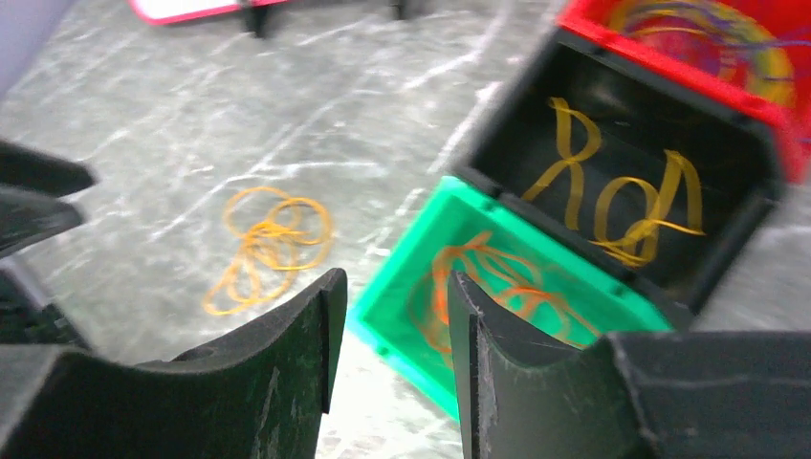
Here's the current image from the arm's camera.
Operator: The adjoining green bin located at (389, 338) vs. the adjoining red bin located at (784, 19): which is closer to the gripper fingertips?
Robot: adjoining green bin
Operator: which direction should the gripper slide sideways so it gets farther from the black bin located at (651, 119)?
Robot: left
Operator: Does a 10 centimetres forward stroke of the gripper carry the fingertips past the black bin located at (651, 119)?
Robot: No
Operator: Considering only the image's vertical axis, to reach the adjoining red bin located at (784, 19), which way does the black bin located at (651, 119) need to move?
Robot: up
